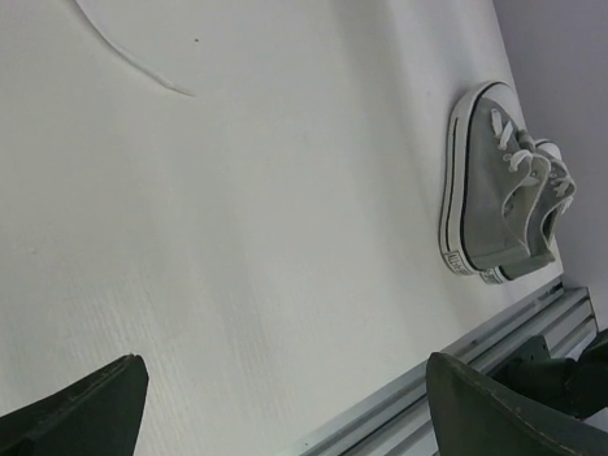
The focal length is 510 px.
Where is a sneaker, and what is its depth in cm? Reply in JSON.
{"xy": [498, 178], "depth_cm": 52.2}
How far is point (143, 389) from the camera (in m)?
0.149
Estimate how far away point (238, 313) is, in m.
0.344
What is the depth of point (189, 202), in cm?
33.0
